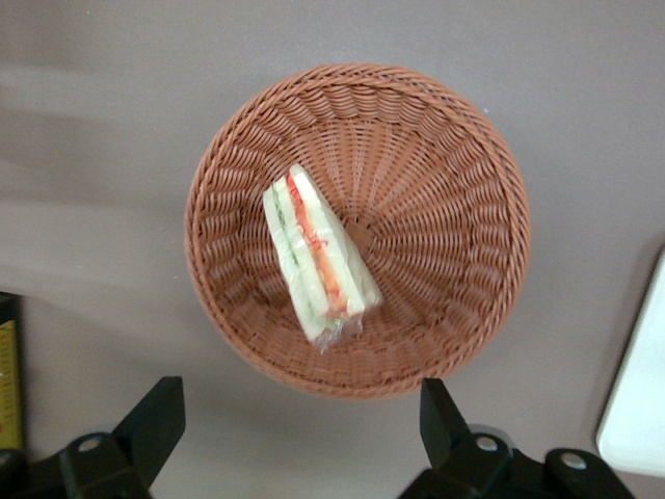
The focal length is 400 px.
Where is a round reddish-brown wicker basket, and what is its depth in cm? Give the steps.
Pixel: (419, 177)
Edge pixels: (186, 231), (529, 231)
Apparent size = 529 - 186 = 343 px
Actual size ≈ 28.8 cm
Depth = focal length * actual size / apparent size = 400 * 28.8 / 343 = 33.6 cm
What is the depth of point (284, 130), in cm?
35.2
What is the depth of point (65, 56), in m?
0.370
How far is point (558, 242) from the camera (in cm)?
38.5
